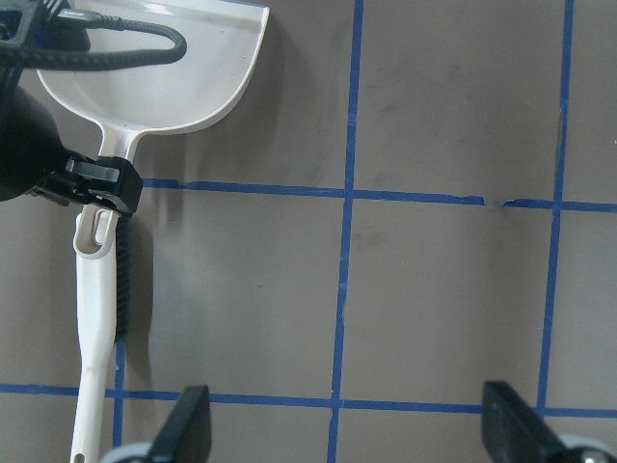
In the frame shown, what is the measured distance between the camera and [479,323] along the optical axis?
50.7cm

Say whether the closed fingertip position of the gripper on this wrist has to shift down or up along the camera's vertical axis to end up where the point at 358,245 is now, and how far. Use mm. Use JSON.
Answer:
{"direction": "up", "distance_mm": 41}

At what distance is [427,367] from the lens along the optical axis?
507 millimetres

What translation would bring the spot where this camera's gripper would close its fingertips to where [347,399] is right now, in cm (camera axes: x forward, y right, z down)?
(34.7, 2.7, 13.5)

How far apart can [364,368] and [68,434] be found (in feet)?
1.127

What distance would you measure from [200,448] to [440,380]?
1.409 feet

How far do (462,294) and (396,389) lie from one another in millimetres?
131

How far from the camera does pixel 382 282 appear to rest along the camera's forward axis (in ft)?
1.649

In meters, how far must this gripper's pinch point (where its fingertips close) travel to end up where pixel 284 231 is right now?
0.346

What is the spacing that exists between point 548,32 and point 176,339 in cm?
53.9

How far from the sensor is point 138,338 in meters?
0.499

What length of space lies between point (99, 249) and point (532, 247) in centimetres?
46.1

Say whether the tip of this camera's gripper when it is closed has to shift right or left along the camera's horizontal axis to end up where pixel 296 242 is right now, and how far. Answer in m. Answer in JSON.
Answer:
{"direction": "left", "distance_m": 0.031}

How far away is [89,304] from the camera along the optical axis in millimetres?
445

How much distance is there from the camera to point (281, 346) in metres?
0.503

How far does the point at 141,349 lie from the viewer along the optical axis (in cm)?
50.0

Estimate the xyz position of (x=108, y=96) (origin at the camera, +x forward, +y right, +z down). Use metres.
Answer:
(0.488, -0.226, -0.144)

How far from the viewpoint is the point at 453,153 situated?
49.8cm

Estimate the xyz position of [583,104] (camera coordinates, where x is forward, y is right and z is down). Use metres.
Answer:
(0.499, 0.303, -0.139)

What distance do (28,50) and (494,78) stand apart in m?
0.444

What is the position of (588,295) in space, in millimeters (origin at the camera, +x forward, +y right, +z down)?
(508, 314, 77)

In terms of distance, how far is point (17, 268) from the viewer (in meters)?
0.494
